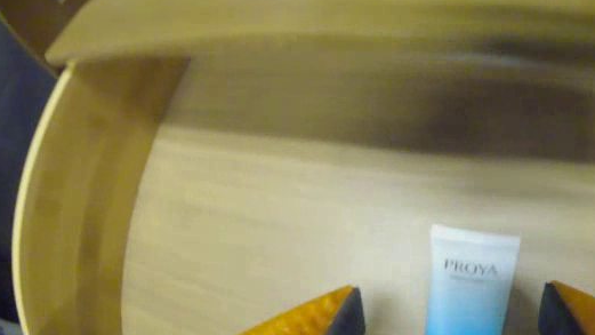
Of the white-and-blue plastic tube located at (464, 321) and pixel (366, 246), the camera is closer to the white-and-blue plastic tube located at (464, 321).
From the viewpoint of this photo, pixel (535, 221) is 6.0 inches away.
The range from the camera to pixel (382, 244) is 7.1 inches.
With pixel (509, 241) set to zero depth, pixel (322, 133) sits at 2.7 inches.
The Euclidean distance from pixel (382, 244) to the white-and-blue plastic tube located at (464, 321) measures 2.4 inches.
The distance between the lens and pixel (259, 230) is 8.4 inches.
